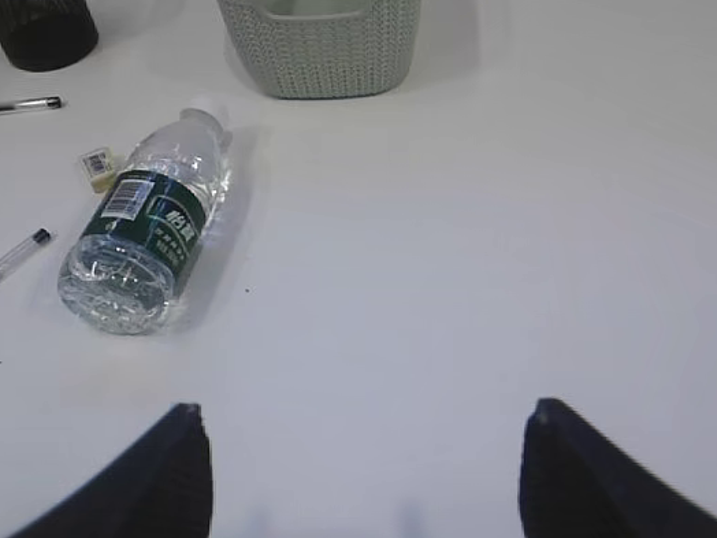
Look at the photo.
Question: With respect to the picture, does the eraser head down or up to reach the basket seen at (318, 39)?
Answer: up

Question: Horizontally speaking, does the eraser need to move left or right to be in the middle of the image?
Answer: right

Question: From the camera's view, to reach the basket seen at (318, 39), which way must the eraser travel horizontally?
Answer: right

